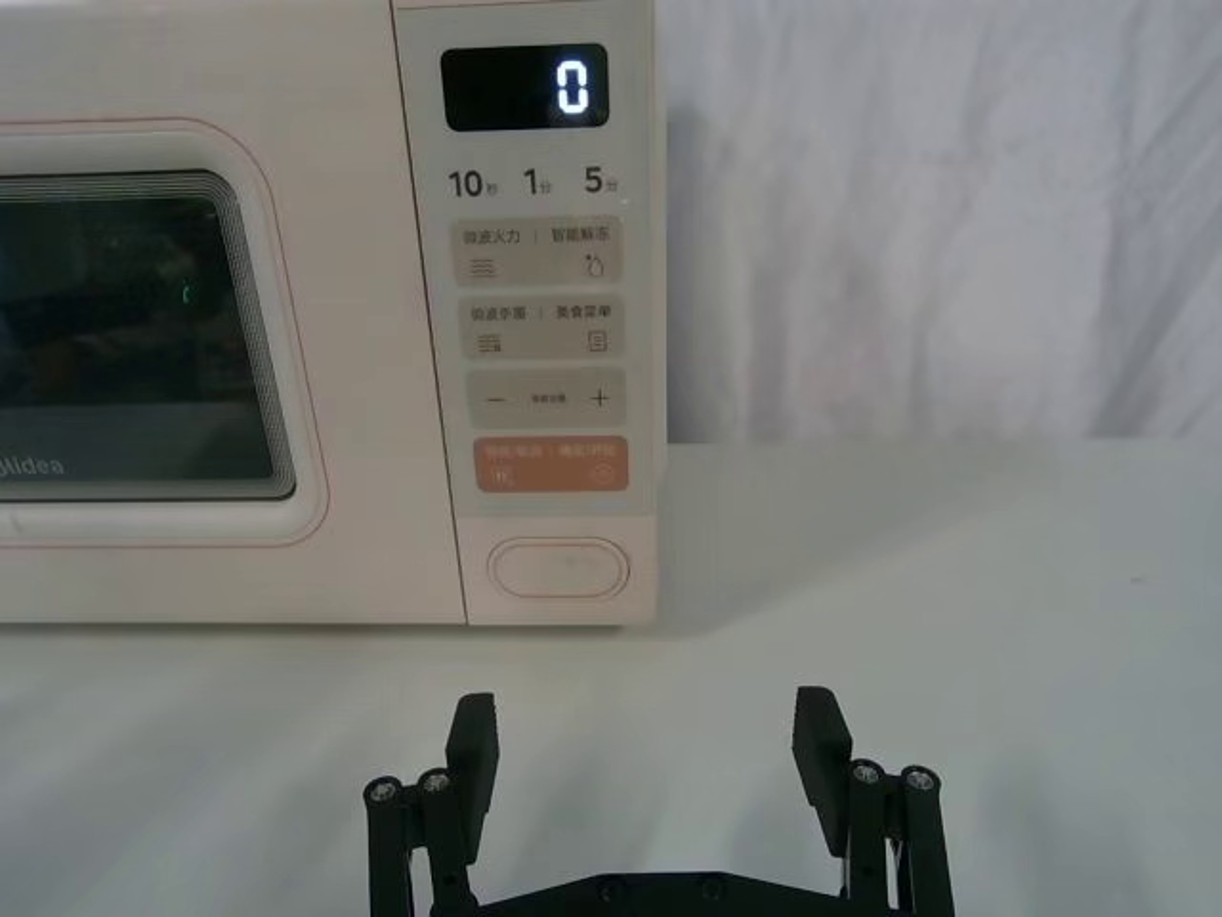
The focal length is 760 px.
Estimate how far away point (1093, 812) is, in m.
0.243
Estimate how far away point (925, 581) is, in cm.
36.8
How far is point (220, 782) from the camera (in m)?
0.261
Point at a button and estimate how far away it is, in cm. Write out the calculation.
Location: (558, 570)
Opposite edges: (489, 568), (627, 568)
Size in pixels = 627 - 489 = 138 px
Real size ≈ 5.6 cm
Distance = focal length * real size / size in pixels = 760 * 5.6 / 138 = 30.8 cm
